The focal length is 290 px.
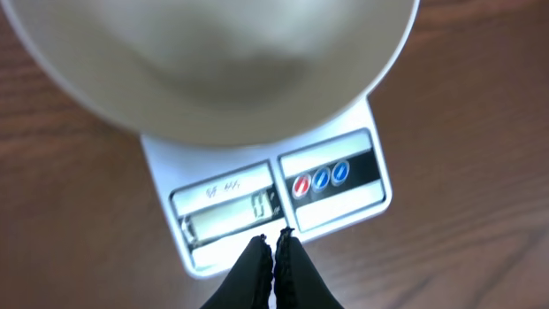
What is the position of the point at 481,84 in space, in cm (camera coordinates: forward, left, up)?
(23.3, -17.1, 5.8)

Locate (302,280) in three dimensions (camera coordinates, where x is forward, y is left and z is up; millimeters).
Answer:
(66, -7, -29)

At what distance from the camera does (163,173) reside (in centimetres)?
18.0

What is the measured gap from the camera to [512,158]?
0.233 metres

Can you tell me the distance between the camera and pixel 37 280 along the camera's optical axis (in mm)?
188

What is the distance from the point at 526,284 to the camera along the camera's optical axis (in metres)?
0.229

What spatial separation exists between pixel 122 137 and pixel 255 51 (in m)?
0.109

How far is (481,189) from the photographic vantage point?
22.8 cm

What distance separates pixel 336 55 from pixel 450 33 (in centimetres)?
14.6

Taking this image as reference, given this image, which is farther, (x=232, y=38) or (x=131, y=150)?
(x=131, y=150)

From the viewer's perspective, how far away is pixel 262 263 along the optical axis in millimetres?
78

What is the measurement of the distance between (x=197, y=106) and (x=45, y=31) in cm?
6.8

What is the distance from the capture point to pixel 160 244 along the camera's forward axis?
0.198 metres

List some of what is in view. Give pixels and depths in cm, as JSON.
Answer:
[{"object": "round buttons", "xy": [320, 178], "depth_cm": 19.5}, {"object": "scale", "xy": [255, 161], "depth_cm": 18.8}, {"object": "white bowl", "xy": [212, 73], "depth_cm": 17.4}, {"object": "grey display", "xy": [226, 225], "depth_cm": 18.7}]

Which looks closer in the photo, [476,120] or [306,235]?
[306,235]

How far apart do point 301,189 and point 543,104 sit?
224 mm

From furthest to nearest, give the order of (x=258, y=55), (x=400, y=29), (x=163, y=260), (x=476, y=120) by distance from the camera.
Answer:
(x=476, y=120), (x=163, y=260), (x=258, y=55), (x=400, y=29)

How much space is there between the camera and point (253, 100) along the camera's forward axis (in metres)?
0.165
